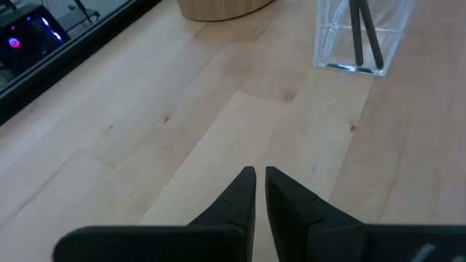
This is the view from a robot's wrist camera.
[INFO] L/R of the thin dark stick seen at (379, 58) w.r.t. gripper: right
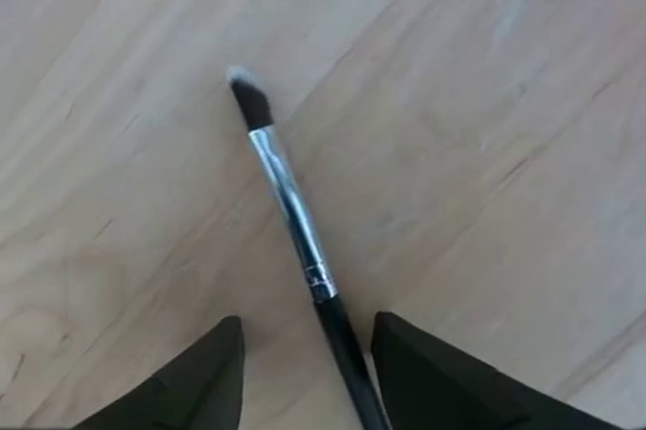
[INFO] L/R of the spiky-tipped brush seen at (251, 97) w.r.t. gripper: left
